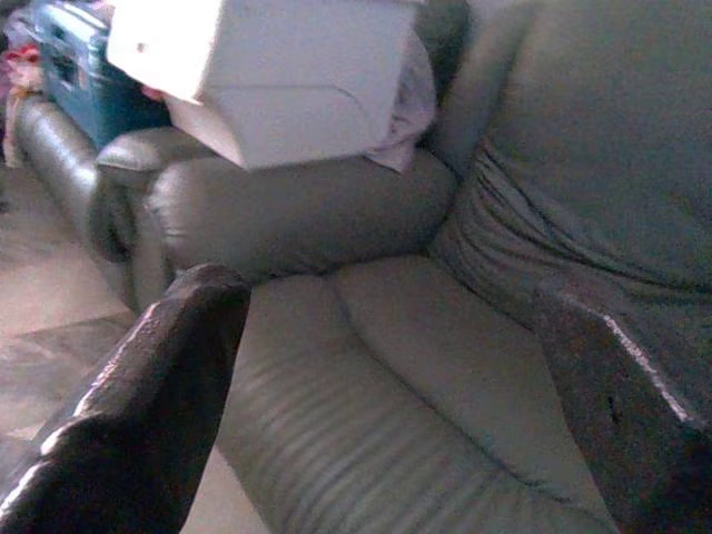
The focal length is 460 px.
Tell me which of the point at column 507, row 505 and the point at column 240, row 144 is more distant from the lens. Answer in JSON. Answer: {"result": "point at column 240, row 144"}
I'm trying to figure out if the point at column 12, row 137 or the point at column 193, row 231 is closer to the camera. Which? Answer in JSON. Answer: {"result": "point at column 193, row 231"}
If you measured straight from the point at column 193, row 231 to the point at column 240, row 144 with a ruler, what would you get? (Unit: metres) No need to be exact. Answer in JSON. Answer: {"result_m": 0.17}
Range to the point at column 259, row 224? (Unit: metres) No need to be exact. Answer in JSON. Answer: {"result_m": 0.66}
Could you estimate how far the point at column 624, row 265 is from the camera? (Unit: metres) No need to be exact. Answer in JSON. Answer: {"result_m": 0.64}
